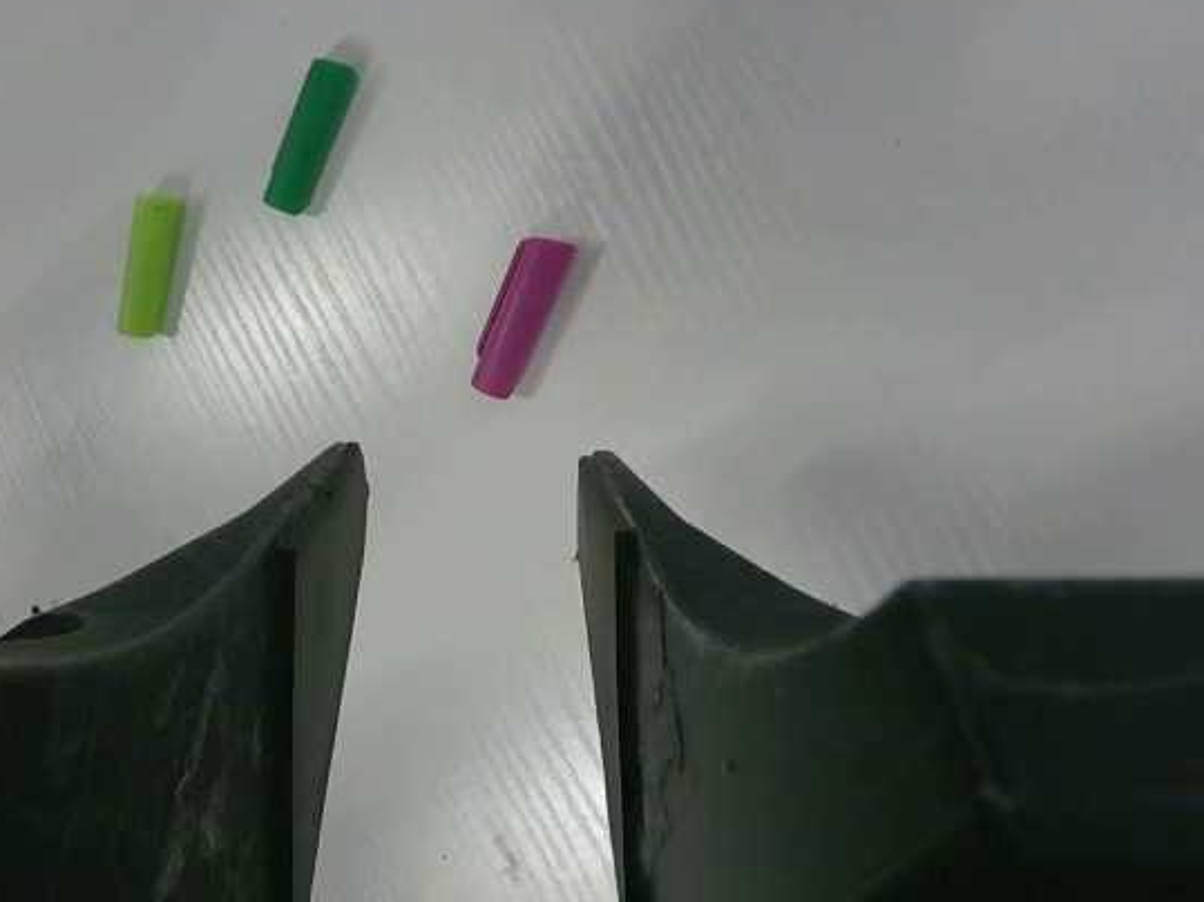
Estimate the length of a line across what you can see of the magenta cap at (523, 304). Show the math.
Real size ≈ 4.1 cm
Edges: (486, 394), (551, 240)
Apparent size = √((551 − 486)² + (394 − 240)²) = 167 px
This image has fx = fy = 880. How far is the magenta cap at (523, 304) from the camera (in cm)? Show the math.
Distance = focal length × real size / apparent size = 880 × 4.1 / 167 = 21.6 cm
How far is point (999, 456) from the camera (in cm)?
18.8
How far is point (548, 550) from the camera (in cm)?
22.4
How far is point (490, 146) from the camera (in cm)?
22.1
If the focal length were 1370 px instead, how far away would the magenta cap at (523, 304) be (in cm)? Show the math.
Distance = focal length × real size / apparent size = 1370 × 4.1 / 167 = 33.6 cm
